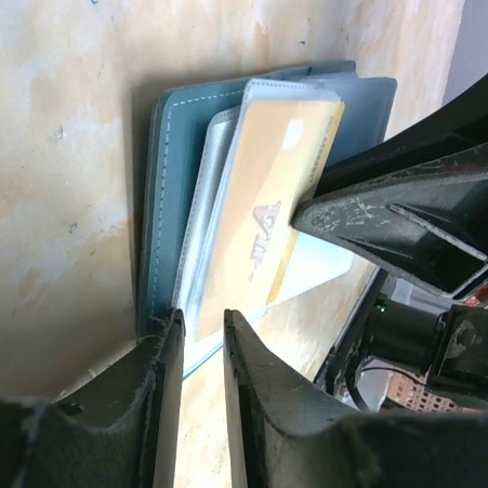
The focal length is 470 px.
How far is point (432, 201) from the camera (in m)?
0.173
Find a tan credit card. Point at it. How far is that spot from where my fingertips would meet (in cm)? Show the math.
Where the fingertips would meet: at (200, 320), depth ≈ 14.9 cm
Tan credit card: at (286, 130), depth ≈ 15.2 cm
Forward = object depth - fingertip depth = 15.2 - 14.9 = 0.3 cm
Right of the fingertips ≈ 2.8 cm
Down from the fingertips ≈ -6.1 cm
Distance = sqrt(forward^2 + right^2 + down^2) = sqrt(0.3^2 + 2.8^2 + (-6.1)^2) = 6.7 cm
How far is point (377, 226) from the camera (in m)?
0.180
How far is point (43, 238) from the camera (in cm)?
10.1
